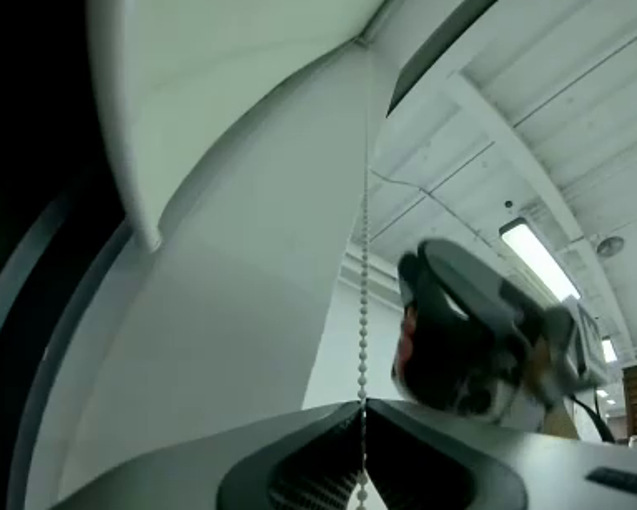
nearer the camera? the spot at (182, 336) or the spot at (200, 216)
spot at (182, 336)
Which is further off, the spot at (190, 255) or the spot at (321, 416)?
spot at (190, 255)
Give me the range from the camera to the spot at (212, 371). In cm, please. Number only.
22.2
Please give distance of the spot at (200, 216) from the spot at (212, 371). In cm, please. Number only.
17.0
